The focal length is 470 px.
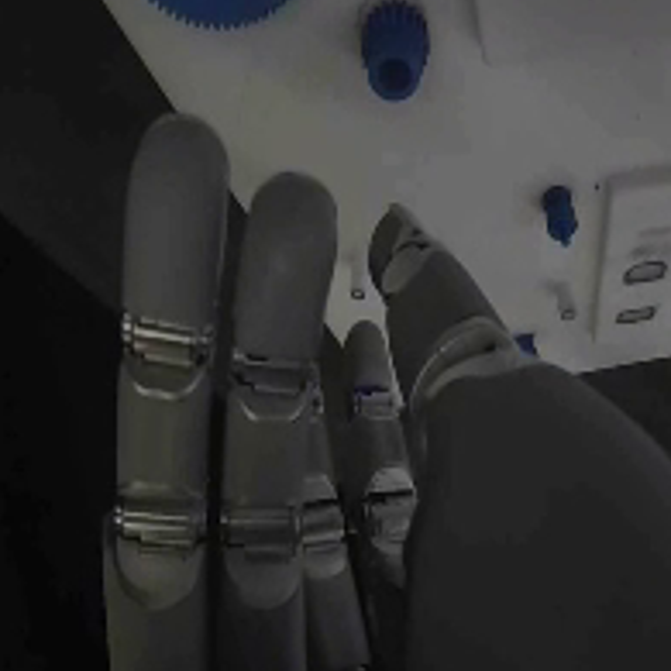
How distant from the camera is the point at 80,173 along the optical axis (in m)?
0.200

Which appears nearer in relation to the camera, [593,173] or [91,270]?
[593,173]

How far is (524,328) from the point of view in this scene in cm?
27.1

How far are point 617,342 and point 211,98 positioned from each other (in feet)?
0.883

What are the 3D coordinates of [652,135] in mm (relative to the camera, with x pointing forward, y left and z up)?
(156, -126, 72)

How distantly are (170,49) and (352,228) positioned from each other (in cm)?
10.2

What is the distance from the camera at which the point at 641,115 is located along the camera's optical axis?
15.0cm

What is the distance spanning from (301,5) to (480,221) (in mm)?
113

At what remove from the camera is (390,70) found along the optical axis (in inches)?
5.58

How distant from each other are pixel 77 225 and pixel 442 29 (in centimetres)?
19.0

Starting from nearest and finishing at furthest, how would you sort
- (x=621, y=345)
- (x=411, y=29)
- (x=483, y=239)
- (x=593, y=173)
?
(x=411, y=29) < (x=593, y=173) < (x=483, y=239) < (x=621, y=345)

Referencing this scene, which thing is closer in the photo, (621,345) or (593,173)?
(593,173)

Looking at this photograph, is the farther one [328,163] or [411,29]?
[328,163]

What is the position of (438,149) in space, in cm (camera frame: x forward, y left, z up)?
(17.9, -3.9, 6.1)

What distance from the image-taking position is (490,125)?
0.168 metres

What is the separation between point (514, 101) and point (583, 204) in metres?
0.062

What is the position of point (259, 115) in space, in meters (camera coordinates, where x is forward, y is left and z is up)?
(0.174, 0.031, 0.068)

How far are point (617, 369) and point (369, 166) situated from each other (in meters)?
0.242

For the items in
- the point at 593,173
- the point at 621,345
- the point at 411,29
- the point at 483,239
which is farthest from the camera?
the point at 621,345

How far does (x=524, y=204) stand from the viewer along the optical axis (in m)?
0.196

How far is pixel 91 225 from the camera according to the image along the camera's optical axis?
8.88 inches

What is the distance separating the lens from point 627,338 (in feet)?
0.870

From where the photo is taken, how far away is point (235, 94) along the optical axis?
0.168 m
